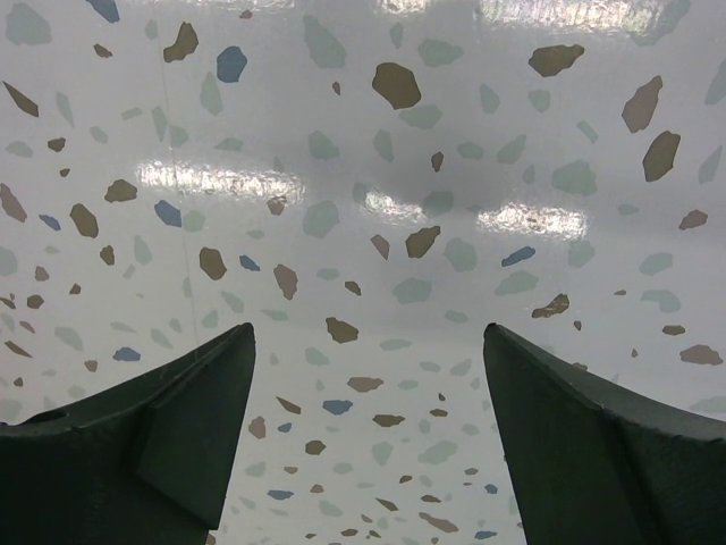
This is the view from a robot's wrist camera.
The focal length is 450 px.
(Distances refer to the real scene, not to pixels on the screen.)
distance point (309, 402) to point (439, 137) - 0.174 m
farther from viewpoint point (678, 407) vs point (506, 174) - point (678, 407)
distance from camera to point (629, 90) - 0.173 m
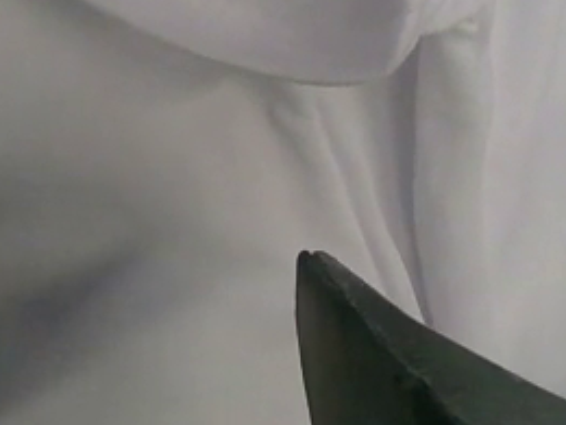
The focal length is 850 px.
distance point (266, 81) to point (443, 212) - 0.061 m
farther from viewpoint point (521, 258) vs point (266, 81) - point (521, 258)
distance from camera to point (527, 181) - 0.240 m
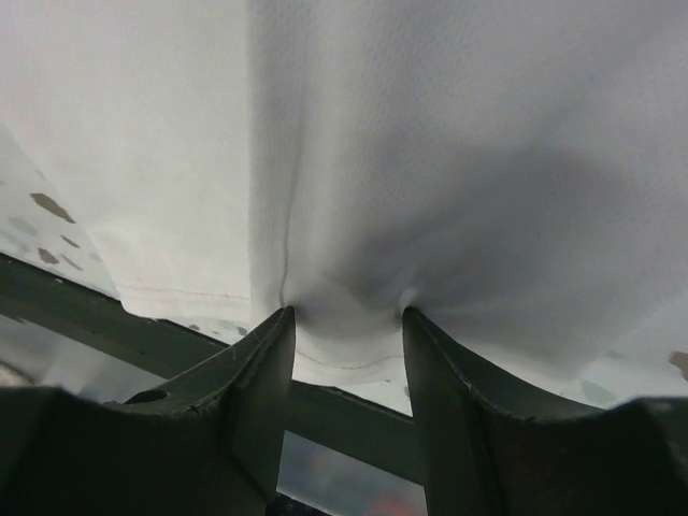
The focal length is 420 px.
distance point (424, 421) to point (19, 335) - 0.454 m
farther from viewpoint point (547, 301) vs point (261, 297) - point (261, 297)
distance from camera to point (440, 231) - 0.115 m
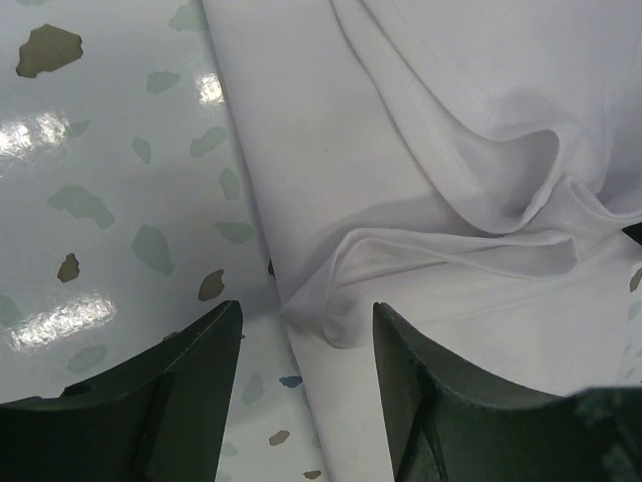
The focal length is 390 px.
distance point (162, 303) to point (549, 351) - 0.219 m
farther from viewpoint point (159, 315) vs point (196, 44) - point (159, 315)
distance from camera to point (549, 351) - 0.234 m
